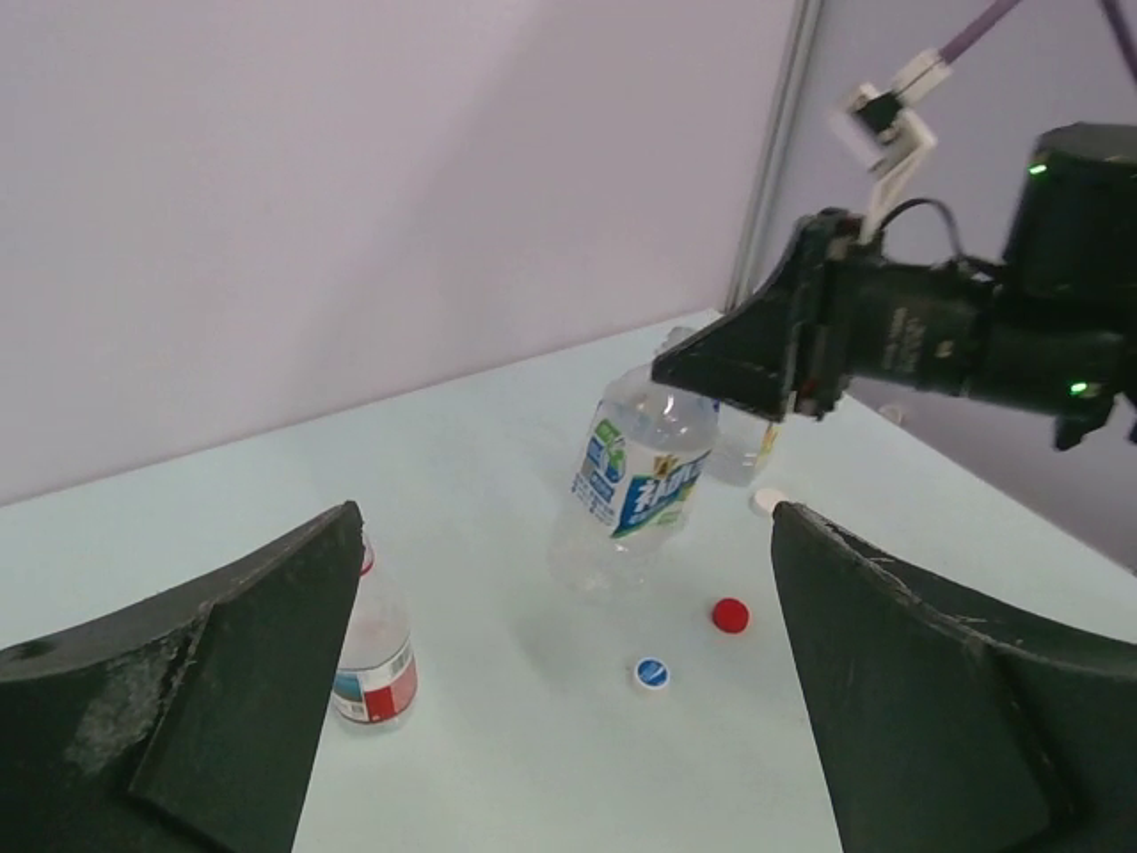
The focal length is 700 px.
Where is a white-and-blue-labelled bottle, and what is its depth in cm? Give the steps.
Location: (631, 471)
Edges: (576, 464), (687, 506)
Size in pixels = √((687 - 576)² + (506 - 464)²) = 119 px
True size ≈ 7.3 cm
Distance = focal length · true size / size in pixels = 700 · 7.3 / 119 = 42.9 cm
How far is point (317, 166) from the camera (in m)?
0.658
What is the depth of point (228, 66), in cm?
57.5
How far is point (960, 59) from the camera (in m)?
0.774
